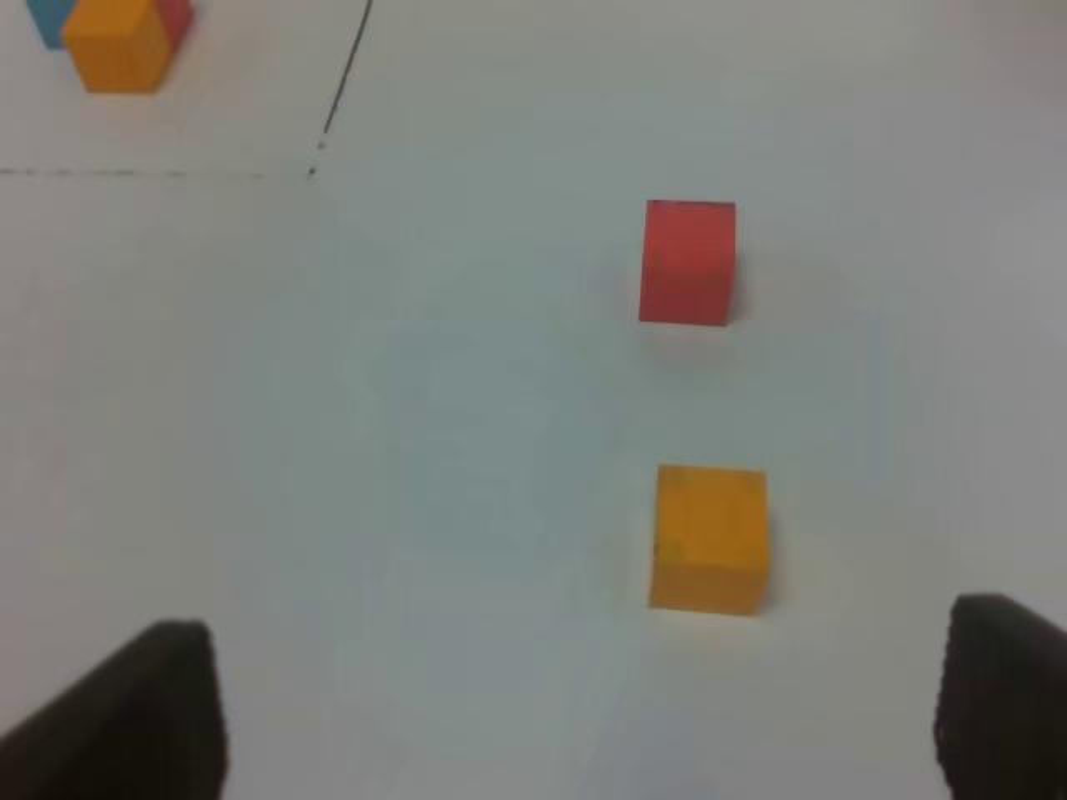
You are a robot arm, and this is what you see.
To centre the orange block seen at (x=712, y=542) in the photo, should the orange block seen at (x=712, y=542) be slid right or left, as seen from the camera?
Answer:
left
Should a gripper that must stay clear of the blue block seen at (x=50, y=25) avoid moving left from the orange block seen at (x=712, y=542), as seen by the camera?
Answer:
yes
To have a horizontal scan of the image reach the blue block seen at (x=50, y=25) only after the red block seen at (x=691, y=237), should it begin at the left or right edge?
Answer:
right
